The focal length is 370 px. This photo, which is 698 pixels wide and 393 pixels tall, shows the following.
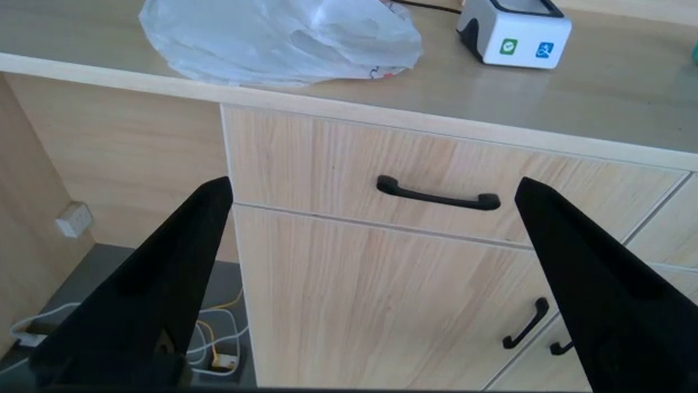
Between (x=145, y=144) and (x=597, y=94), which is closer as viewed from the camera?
(x=597, y=94)

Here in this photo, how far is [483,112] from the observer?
1.201 feet

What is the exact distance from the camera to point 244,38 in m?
0.336

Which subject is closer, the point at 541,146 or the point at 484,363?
the point at 541,146

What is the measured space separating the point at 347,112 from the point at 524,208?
256 mm

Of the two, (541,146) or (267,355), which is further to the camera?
(267,355)

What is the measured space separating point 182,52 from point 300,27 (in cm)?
12.4

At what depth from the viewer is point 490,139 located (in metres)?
0.364

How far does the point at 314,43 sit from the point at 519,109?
212 mm

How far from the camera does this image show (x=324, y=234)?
48.8 cm

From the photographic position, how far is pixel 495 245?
1.507 ft

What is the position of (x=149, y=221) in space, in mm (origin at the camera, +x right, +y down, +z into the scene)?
(-694, 89, 1300)

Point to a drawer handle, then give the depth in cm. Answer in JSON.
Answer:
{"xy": [437, 197], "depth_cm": 40.4}

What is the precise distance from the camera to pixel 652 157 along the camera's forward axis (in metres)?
0.361

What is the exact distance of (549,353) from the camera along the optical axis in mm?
587

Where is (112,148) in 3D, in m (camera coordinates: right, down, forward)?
(-0.693, -0.140, 1.098)

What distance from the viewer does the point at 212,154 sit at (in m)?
1.075

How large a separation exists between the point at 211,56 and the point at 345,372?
64.8 cm
